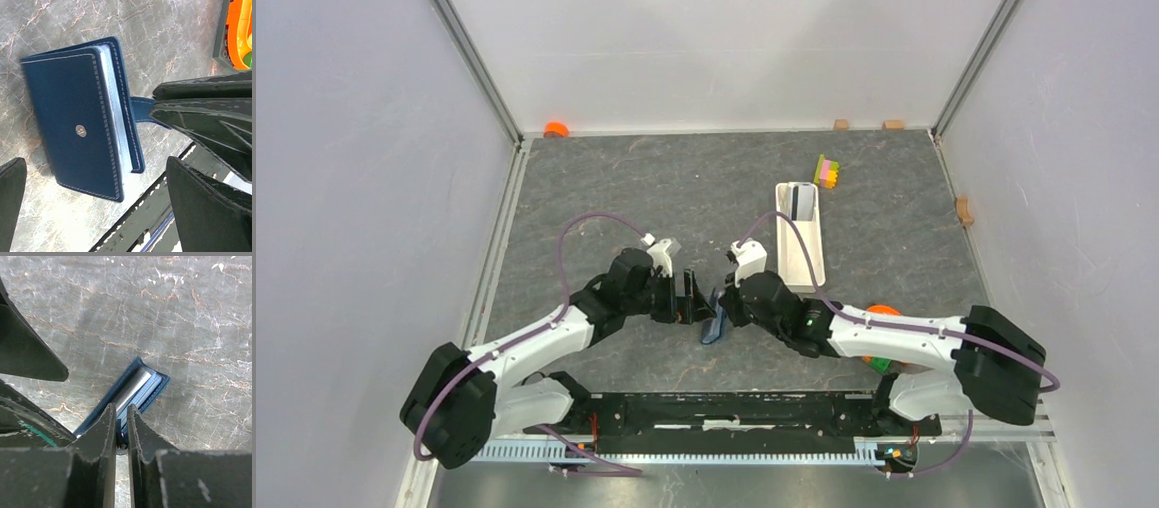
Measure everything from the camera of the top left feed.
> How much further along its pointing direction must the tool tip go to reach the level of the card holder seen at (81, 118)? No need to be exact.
3 centimeters.
